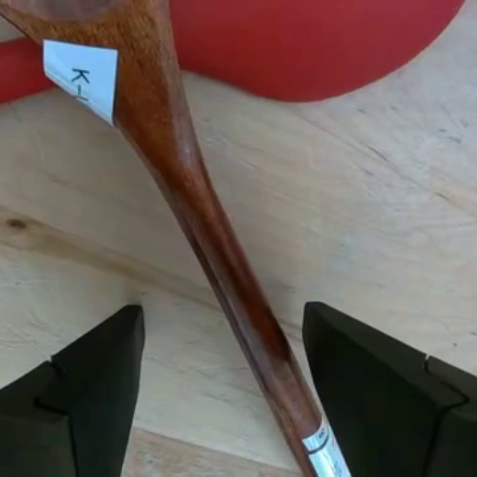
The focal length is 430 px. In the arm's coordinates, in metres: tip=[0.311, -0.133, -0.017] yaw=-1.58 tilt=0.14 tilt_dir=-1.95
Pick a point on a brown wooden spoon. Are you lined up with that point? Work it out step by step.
Brown wooden spoon: pixel (188, 199)
Spot straight below the gripper: (218, 317)
Gap right in the picture ≈ -0.010 m
Gap up in the picture ≈ 0.037 m
Picture right, in the arm's axes = (cos(yaw), sin(yaw)) = (cos(-1.58), sin(-1.58)) = (-0.009, -1.000)
Picture up, in the arm's axes = (-sin(yaw), cos(yaw)) = (1.000, -0.009)
Move = gap right * picture right + gap up * picture up = -0.010 * (-0.009, -1.000) + 0.037 * (1.000, -0.009) = (0.037, 0.010) m
Goal = tip + move = (0.311, -0.133) + (0.037, 0.010) = (0.348, -0.123) m
Length of the move = sqrt(0.037^2 + 0.010^2) = 0.038 m
Lined up (within 0.02 m)? 0.038 >= 0.02, so no
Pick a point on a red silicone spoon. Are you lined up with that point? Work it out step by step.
Red silicone spoon: pixel (308, 48)
Spot straight below the gripper: (218, 317)
Gap right in the picture ≈ 0.013 m
Gap up in the picture ≈ 0.062 m
Picture right, in the arm's axes = (cos(yaw), sin(yaw)) = (cos(-1.58), sin(-1.58)) = (-0.009, -1.000)
Picture up, in the arm's axes = (-sin(yaw), cos(yaw)) = (1.000, -0.009)
Move = gap right * picture right + gap up * picture up = 0.013 * (-0.009, -1.000) + 0.062 * (1.000, -0.009) = (0.062, -0.014) m
Goal = tip + move = (0.311, -0.133) + (0.062, -0.014) = (0.373, -0.147) m
Length of the move = sqrt(0.062^2 + (-0.014)^2) = 0.064 m
Lined up (within 0.02 m)? 0.064 >= 0.02, so no
